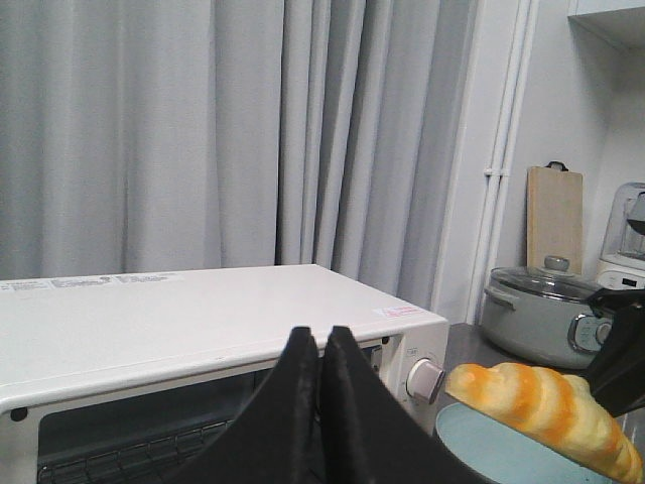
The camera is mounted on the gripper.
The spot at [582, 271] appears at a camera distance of 1.234 meters.
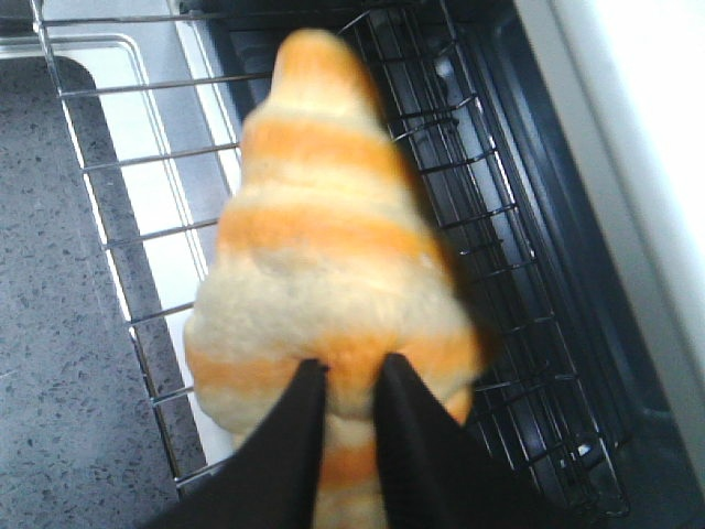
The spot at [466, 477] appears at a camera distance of 0.071 meters.
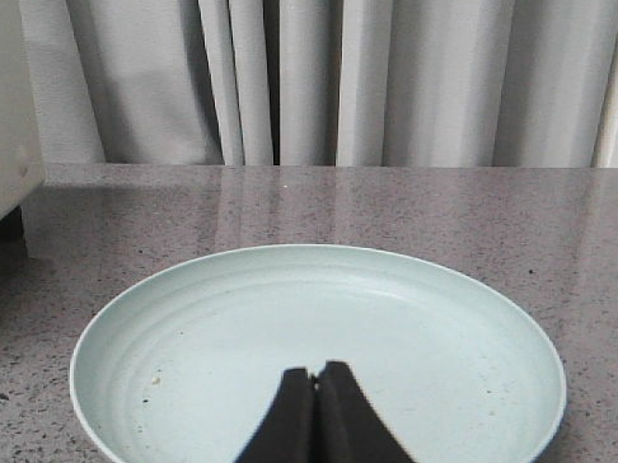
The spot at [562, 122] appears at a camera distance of 0.617 meters.
